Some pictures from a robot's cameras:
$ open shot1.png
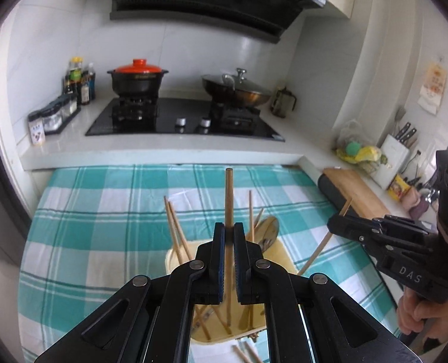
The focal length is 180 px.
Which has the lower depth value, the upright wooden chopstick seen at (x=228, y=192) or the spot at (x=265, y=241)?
upright wooden chopstick seen at (x=228, y=192)

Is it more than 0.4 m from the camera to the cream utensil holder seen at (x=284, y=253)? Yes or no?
No.

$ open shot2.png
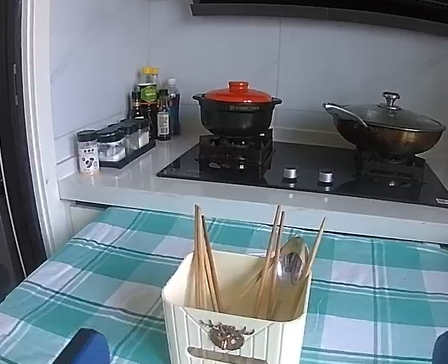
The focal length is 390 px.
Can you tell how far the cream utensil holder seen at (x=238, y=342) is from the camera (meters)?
0.398

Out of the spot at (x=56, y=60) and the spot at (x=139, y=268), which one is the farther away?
spot at (x=56, y=60)

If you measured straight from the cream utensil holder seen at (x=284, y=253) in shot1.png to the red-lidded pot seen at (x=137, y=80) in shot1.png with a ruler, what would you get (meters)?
0.663

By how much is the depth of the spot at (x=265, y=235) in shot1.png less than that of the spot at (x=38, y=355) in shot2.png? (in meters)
0.246

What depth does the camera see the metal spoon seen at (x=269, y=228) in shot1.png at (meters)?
0.233

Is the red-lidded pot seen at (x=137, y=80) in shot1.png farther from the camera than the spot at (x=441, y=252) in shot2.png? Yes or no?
No.

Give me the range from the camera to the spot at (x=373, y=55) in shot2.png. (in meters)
1.204

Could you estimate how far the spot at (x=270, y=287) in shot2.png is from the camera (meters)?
0.477

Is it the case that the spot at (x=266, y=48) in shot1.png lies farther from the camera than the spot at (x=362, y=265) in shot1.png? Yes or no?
Yes.

